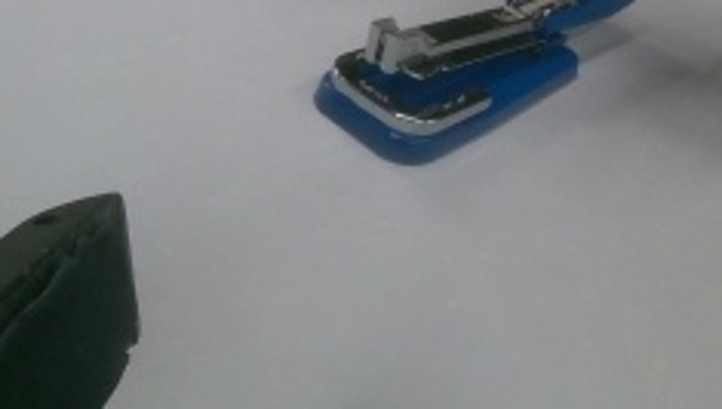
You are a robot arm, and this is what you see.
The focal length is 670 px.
Between pixel x=256, y=63 and pixel x=207, y=186, which is nearer the lens?

pixel x=207, y=186

Which has the larger distance to the camera, pixel x=170, y=395 or pixel x=311, y=133?

pixel x=311, y=133

For this image, determine the depth of pixel x=422, y=376. (in inches) A rough figure will do.

approx. 7in

What's the distance to pixel x=345, y=345 from the camera position? (in inches) A rough figure will do.

approx. 7in

